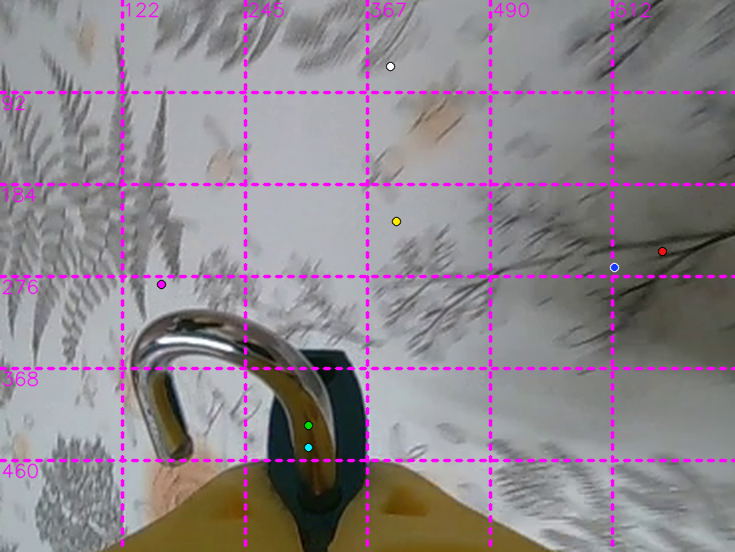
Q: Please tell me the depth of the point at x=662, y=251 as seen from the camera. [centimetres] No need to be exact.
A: 12 centimeters
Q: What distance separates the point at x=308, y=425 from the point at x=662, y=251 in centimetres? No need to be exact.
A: 7 centimeters
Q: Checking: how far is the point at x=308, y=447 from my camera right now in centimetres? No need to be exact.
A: 9 centimeters
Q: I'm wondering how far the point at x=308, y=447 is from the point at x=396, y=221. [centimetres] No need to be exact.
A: 8 centimeters
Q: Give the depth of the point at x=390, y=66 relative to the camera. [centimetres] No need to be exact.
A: 15 centimeters
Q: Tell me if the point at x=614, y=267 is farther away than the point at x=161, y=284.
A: No
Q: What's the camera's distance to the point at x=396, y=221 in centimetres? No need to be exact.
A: 15 centimeters
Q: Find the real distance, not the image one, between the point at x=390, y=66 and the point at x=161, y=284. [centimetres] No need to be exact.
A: 9 centimeters
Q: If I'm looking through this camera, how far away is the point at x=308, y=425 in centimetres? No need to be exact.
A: 8 centimeters
